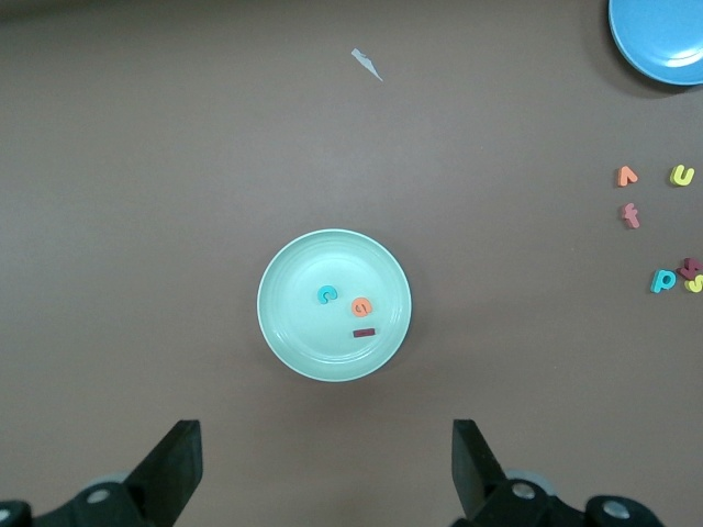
Operator: The point at [331, 427] is less than 40 centimetres from camera, true?
Robot: Nope.
Operator: please estimate depth for the point at [68, 200]
Reply in plain English.
Robot: Estimated at 56.0 centimetres.
Operator: Give me the range from the camera to the point at [643, 261]. Reply in plain English.
Robot: That's 56.2 centimetres.
Operator: What is the distance between the point at [331, 427] and the point at [659, 115], measured point to point? Reply in plain English.
Robot: The distance is about 59.8 centimetres.
Operator: Please report the distance between the lens and the point at [377, 22]. Reply in plain English.
Robot: The camera is 54.1 centimetres from the point at [377, 22].
Operator: At what distance from the camera does the point at [655, 235] appear? Reply in plain English.
Robot: The depth is 56.0 centimetres.
Operator: In this picture, how far from the camera is the point at [475, 343]? Reply in plain English.
Robot: Somewhere near 57.1 centimetres.
Operator: I need the actual distance from the point at [643, 261] to the point at [475, 343], not the on-screen one. Reply in plain English.
Robot: Approximately 24.8 centimetres.
